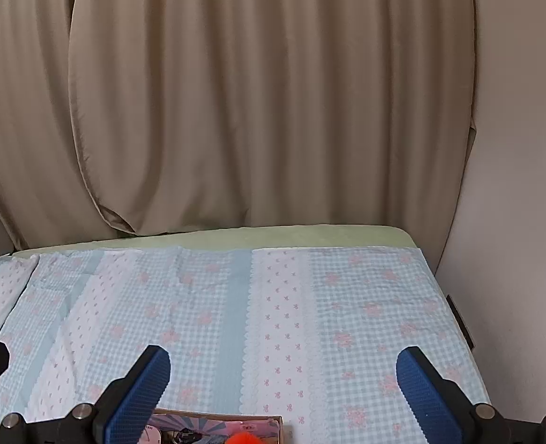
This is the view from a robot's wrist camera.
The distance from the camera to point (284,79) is 81.1 cm.
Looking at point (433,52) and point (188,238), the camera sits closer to point (433,52).
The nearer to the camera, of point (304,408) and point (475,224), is point (304,408).
